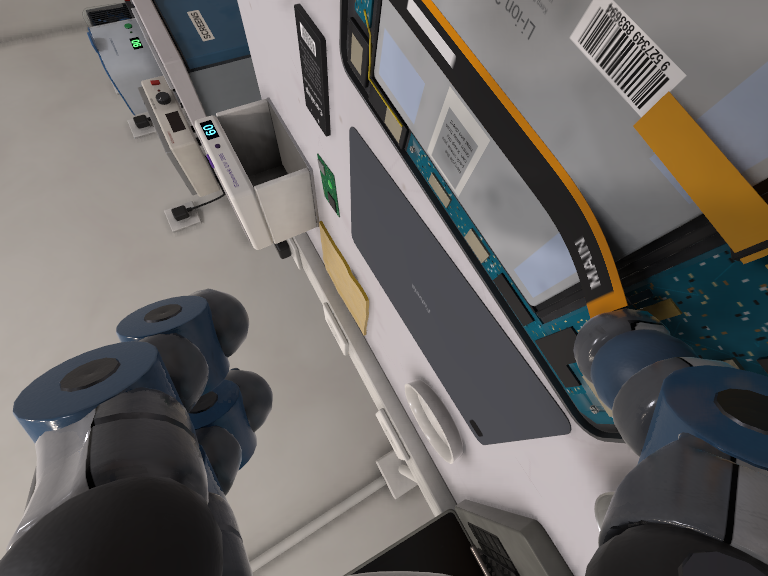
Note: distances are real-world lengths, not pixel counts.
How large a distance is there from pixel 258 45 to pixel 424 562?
2.074 ft

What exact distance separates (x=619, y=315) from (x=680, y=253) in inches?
0.88

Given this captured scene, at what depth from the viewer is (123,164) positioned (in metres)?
1.127

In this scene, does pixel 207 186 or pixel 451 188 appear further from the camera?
pixel 207 186

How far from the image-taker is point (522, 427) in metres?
0.223

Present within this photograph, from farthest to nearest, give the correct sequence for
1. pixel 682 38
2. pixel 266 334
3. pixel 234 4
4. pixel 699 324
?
pixel 266 334 → pixel 234 4 → pixel 699 324 → pixel 682 38

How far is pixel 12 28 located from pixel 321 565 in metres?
1.991

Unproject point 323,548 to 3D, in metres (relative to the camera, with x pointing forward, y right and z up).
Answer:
(0.783, -0.133, -0.572)

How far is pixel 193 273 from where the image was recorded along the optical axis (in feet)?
3.300

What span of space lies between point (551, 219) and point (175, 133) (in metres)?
0.847

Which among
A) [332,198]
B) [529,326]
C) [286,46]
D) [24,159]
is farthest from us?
[24,159]

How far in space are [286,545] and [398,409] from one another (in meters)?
0.477

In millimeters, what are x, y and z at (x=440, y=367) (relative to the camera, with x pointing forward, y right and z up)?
(313, 50, -70)

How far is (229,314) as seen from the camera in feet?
0.329

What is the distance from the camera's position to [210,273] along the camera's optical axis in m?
1.011

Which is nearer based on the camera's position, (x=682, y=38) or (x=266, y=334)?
(x=682, y=38)

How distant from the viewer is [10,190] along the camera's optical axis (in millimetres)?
1054

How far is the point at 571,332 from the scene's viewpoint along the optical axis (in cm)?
14.1

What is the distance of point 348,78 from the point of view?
23.1cm

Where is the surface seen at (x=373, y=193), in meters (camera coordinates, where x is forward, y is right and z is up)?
(0.276, -0.008, 0.073)

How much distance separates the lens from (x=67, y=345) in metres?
0.898

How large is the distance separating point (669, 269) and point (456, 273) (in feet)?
0.393

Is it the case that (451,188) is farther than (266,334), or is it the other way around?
(266,334)
